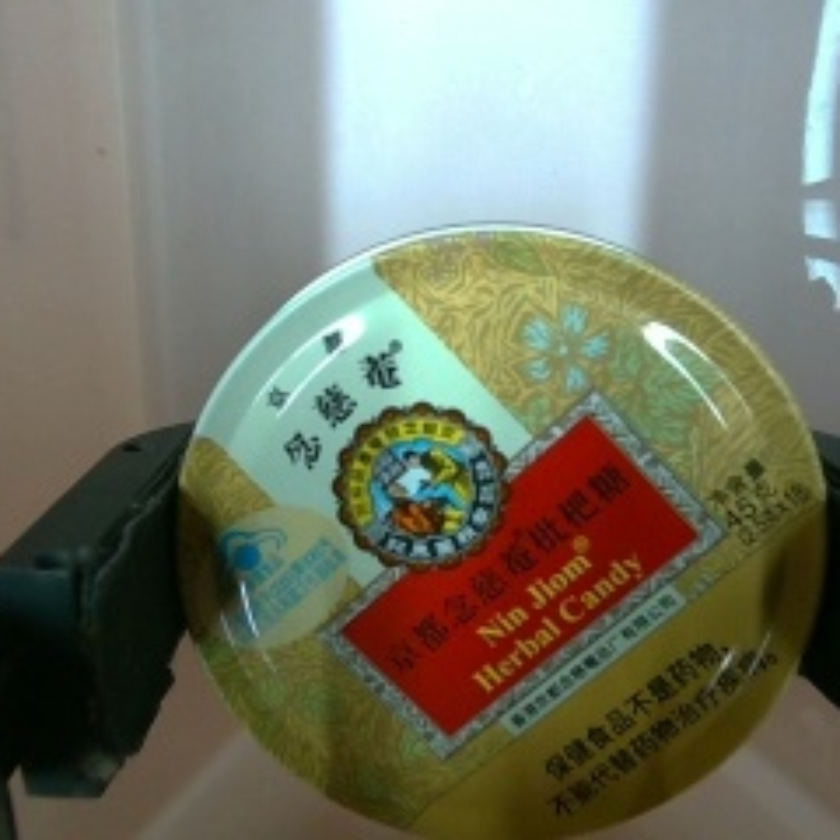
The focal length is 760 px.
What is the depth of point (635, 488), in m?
0.069
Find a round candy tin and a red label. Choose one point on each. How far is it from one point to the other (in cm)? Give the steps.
Round candy tin: pixel (502, 484), depth: about 6.9 cm
Red label: pixel (467, 624), depth: about 7.2 cm
Difference in the image plane: about 1.4 cm
Depth difference = 7.2 - 6.9 = 0.3 cm
Total distance = sqrt(difference in the image plane^2 + depth difference^2) = sqrt(1.4^2 + 0.3^2) = 1.4 cm
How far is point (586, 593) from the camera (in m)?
0.071
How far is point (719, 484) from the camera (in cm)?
6.9
